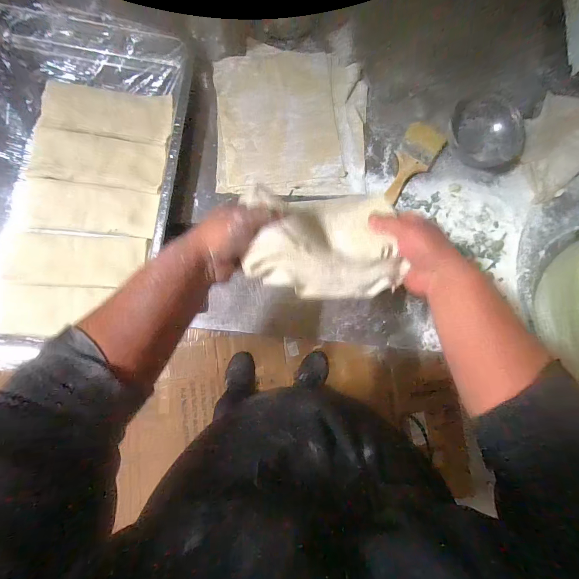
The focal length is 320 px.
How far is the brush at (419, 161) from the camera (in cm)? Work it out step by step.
Edges: (433, 126), (385, 199)
True size parallel to the image plane ≈ 17.3 cm
Apparent size = sqrt((433 - 385)^2 + (199 - 126)^2) = 87 px
Depth = focal length * true size / apparent size = 320 * 17.3 / 87 = 63.6 cm
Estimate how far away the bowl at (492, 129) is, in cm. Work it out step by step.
Edges: (487, 95), (487, 172)
True size parallel to the image plane ≈ 15.4 cm
Apparent size = 172 - 95 = 77 px
Depth = focal length * true size / apparent size = 320 * 15.4 / 77 = 64.0 cm
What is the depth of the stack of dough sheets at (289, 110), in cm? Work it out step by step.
Edges: (216, 119), (365, 119)
True size parallel to the image plane ≈ 29.8 cm
Apparent size = 365 - 216 = 149 px
Depth = focal length * true size / apparent size = 320 * 29.8 / 149 = 64.0 cm
